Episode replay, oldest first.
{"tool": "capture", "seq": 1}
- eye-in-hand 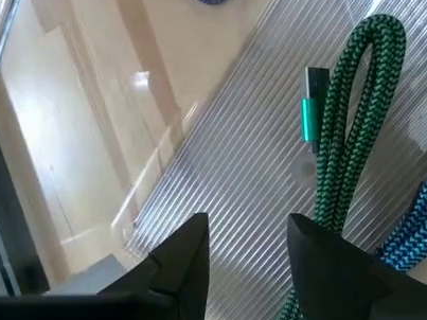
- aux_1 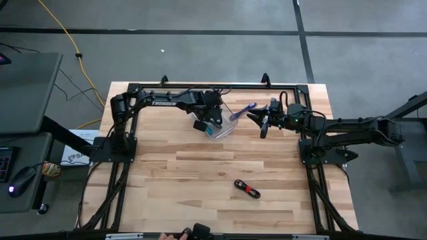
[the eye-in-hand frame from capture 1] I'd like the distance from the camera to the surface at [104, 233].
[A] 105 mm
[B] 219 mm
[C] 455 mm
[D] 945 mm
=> [B]
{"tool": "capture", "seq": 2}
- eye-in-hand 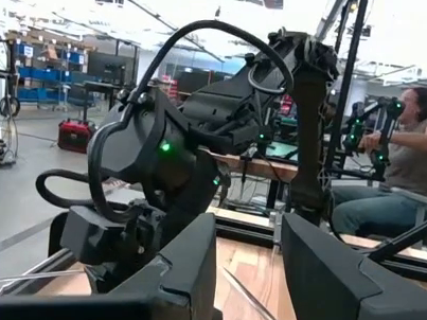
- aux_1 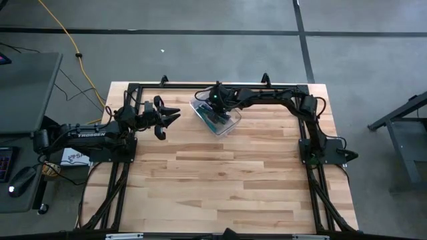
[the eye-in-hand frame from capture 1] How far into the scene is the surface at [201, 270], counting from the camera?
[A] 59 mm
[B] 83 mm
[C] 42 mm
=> [B]
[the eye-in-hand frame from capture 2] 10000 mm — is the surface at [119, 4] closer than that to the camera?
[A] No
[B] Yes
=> [B]
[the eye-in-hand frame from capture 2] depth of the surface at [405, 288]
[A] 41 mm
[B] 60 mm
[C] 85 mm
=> [B]
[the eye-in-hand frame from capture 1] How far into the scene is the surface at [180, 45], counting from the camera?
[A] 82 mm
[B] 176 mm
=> [B]
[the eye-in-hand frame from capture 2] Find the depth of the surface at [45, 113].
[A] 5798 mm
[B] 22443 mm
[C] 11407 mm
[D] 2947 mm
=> [A]
